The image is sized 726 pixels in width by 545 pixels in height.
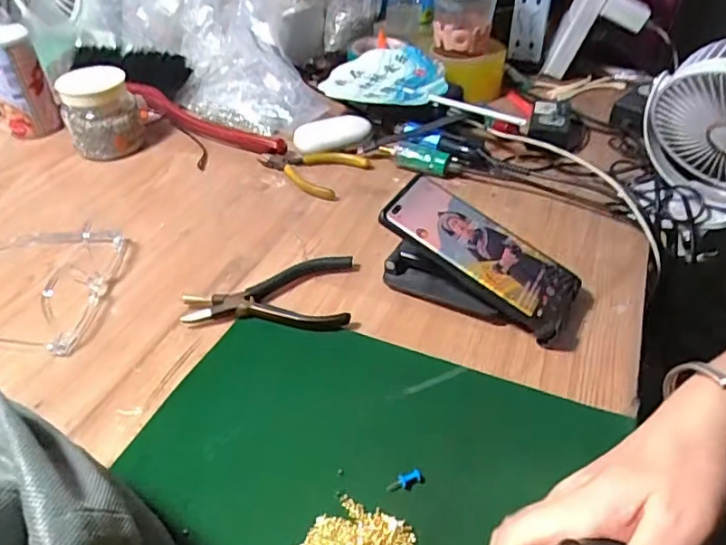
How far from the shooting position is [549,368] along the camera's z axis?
414 mm

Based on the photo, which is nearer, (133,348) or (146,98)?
(133,348)

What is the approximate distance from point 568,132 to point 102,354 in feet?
1.80

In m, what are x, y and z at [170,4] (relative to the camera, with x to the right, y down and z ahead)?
(-0.258, -0.359, 0.742)

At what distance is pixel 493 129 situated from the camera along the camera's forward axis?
2.051 feet

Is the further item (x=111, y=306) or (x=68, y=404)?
(x=111, y=306)

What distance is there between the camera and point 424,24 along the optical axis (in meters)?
0.81

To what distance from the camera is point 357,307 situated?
0.45 m

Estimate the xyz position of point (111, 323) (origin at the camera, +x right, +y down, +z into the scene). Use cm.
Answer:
(-21.0, 4.3, 46.3)

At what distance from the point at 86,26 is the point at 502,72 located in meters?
0.63

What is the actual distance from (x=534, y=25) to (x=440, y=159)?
35.0cm

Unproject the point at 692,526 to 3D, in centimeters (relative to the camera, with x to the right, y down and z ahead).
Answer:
(13.3, 10.2, 22.3)

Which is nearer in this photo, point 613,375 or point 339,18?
point 613,375

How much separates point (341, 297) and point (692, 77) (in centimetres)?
35.4

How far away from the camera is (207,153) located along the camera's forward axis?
0.66 metres

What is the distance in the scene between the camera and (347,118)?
2.142 ft

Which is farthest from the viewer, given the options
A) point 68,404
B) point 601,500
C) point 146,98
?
point 146,98

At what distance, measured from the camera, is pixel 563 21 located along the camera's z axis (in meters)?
0.77

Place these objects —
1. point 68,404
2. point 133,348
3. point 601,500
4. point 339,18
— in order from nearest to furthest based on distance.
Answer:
1. point 601,500
2. point 68,404
3. point 133,348
4. point 339,18

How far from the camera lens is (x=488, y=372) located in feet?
1.34

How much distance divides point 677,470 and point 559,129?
0.49m

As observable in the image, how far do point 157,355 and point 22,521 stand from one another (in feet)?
0.71

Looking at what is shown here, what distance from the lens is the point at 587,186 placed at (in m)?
0.58
